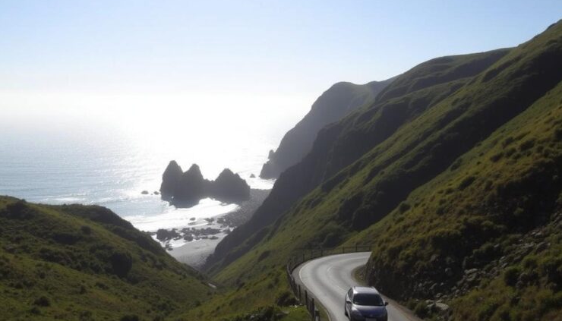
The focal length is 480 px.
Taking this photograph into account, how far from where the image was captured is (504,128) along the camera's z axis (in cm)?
5683

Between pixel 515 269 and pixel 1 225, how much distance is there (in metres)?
59.0

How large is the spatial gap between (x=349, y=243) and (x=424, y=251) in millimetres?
36694

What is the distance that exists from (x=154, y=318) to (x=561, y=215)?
36.4 metres

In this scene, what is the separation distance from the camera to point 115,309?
45.6 meters

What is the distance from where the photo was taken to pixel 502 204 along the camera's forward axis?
2570 centimetres

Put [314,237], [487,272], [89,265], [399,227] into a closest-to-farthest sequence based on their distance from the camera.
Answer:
[487,272]
[399,227]
[89,265]
[314,237]

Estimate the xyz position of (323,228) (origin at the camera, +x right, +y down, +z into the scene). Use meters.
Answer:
(6.76, 10.98, 76.19)

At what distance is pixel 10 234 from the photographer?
186 ft

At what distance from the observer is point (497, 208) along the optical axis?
25709 mm

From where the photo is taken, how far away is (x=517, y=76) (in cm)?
7094

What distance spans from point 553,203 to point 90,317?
33863mm

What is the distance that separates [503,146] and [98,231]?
57.6m

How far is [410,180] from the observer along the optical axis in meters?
69.4

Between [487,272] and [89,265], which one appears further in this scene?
[89,265]

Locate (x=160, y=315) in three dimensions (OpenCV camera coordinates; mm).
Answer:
(-11828, 15233, 46433)

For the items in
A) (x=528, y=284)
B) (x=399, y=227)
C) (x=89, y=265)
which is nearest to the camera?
(x=528, y=284)

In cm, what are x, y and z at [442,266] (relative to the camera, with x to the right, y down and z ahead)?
(862, 569, 2539)

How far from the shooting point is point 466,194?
1161 inches

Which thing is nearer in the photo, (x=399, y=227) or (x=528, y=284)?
(x=528, y=284)

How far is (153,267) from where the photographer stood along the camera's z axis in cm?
7063

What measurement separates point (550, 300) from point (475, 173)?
59.4 feet
